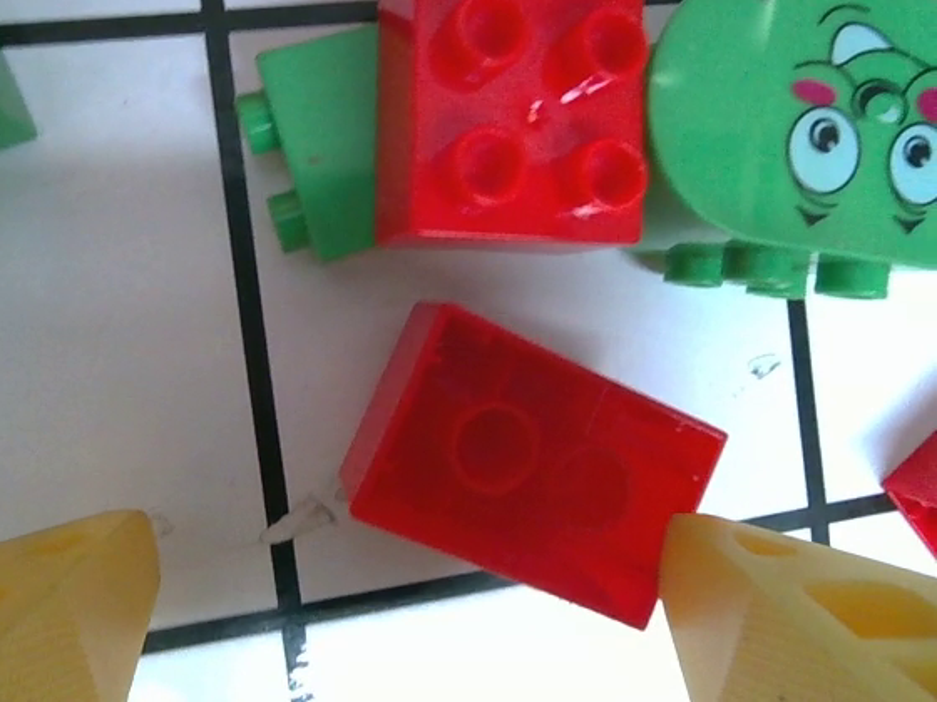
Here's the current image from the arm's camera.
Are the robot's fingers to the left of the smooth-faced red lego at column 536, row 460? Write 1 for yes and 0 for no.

1

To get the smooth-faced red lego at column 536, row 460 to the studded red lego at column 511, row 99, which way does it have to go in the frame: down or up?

up

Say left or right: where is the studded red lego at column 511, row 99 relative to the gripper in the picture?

right

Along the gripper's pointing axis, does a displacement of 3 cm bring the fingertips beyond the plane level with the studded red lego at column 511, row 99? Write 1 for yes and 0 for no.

1

